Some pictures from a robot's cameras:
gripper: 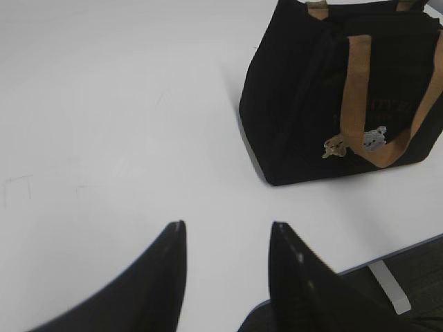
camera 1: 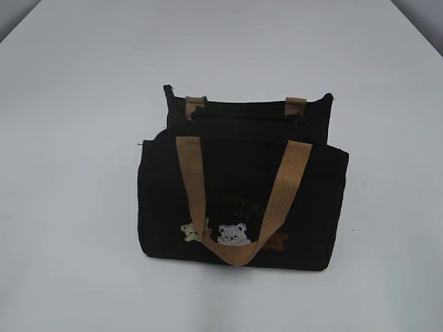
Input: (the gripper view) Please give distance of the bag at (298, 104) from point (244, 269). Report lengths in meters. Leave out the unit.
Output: 0.136
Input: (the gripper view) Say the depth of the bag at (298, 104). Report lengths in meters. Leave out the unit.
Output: 0.262
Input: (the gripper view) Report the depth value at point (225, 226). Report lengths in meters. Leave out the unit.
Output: 0.289
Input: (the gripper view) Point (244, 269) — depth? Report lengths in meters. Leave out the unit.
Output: 0.267
